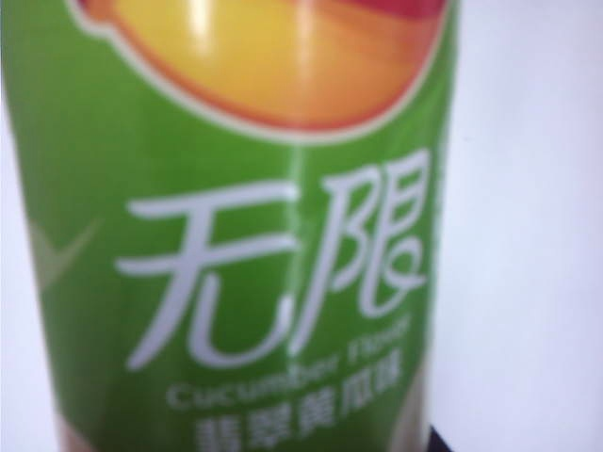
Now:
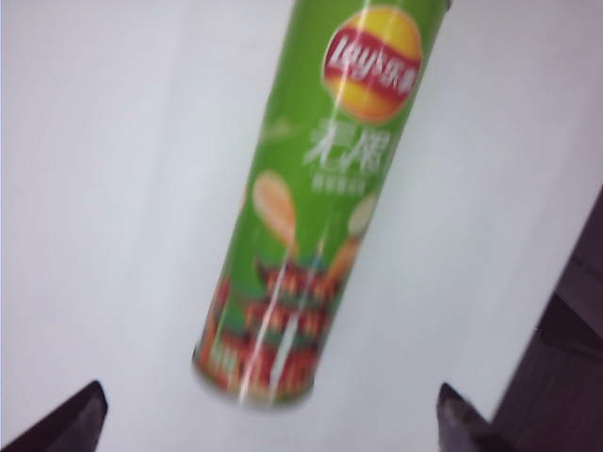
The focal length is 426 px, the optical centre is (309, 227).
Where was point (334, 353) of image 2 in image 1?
out of view
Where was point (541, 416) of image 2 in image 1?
out of view
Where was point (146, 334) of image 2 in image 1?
out of view
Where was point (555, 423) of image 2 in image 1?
out of view
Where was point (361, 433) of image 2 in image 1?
out of view
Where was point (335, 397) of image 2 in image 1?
out of view
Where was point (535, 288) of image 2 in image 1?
out of view
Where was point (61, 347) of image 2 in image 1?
out of view
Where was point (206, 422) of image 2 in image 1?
out of view
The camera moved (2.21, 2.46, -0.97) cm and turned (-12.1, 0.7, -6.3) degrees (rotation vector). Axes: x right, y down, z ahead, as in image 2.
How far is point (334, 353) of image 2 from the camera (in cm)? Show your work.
Same point in image 1: out of view, so can't triangulate
Depth ≈ 26.0 cm
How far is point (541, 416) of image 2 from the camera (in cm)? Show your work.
Same point in image 1: out of view, so can't triangulate
Depth ≈ 104.3 cm
